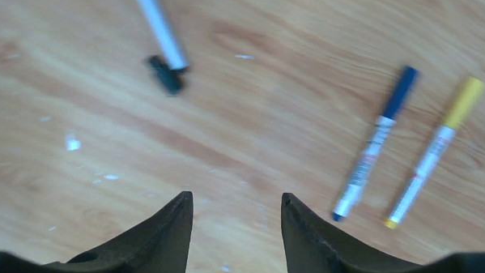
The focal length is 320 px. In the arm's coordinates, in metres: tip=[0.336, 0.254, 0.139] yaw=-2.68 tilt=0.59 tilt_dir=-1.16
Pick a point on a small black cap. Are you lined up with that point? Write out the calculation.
Small black cap: pixel (168, 77)
Where the gripper would land: (226, 141)
Gap right in the picture ≈ -0.043 m
Gap up in the picture ≈ 0.054 m
Picture right, in the arm's axes = (cos(yaw), sin(yaw)) = (cos(-2.68), sin(-2.68)) = (-0.895, -0.445)
Picture up, in the arm's axes = (-sin(yaw), cos(yaw)) = (0.445, -0.895)
Move = gap right × picture right + gap up × picture up = -0.043 × (-0.895, -0.445) + 0.054 × (0.445, -0.895) = (0.063, -0.029) m
Target = tip + move = (0.336, 0.254) + (0.063, -0.029) = (0.399, 0.225) m
Distance to move = √(0.063² + (-0.029)²) = 0.069 m
Lined up (within 0.02 m)? 0.069 ≥ 0.02, so no
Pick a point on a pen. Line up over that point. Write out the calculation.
Pen: pixel (470, 93)
Where the gripper would land: (226, 141)
Gap right in the picture ≈ 0.197 m
Gap up in the picture ≈ 0.042 m
Picture right, in the arm's axes = (cos(yaw), sin(yaw)) = (cos(-2.68), sin(-2.68)) = (-0.895, -0.445)
Picture up, in the arm's axes = (-sin(yaw), cos(yaw)) = (0.445, -0.895)
Move = gap right × picture right + gap up × picture up = 0.197 × (-0.895, -0.445) + 0.042 × (0.445, -0.895) = (-0.158, -0.125) m
Target = tip + move = (0.336, 0.254) + (-0.158, -0.125) = (0.178, 0.129) m
Distance to move = √((-0.158)² + (-0.125)²) = 0.201 m
Lined up before the move (within 0.02 m)? 0.201 ≥ 0.02, so no
